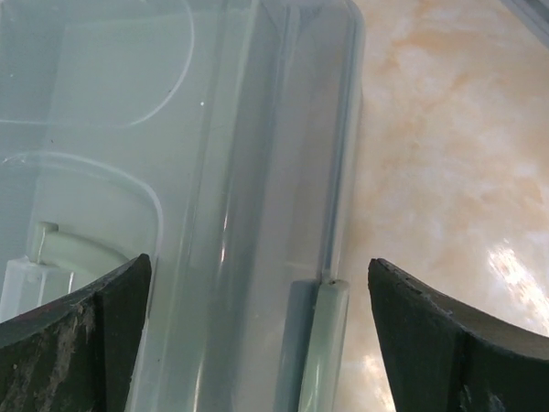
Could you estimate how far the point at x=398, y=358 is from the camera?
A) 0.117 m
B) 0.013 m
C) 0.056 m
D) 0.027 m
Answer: A
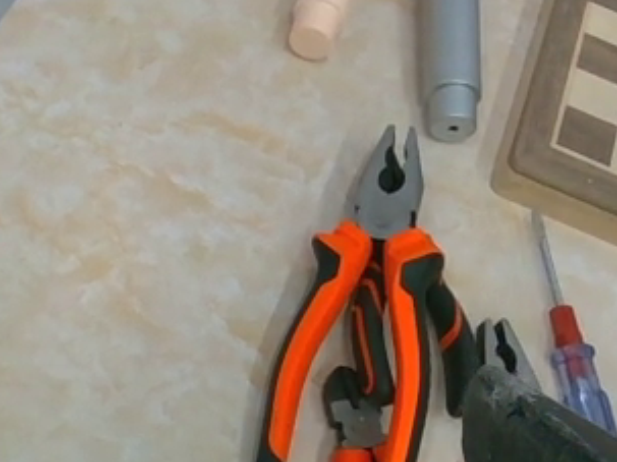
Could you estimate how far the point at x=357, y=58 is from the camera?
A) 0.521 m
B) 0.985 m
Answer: A
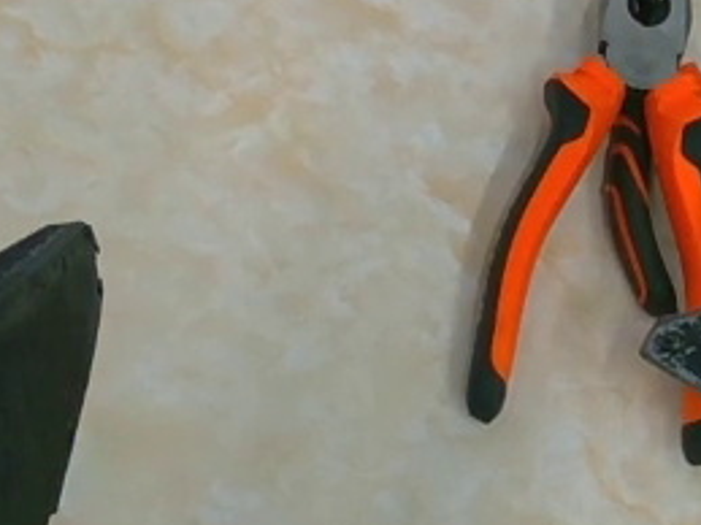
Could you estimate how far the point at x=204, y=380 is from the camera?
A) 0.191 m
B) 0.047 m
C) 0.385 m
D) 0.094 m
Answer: C
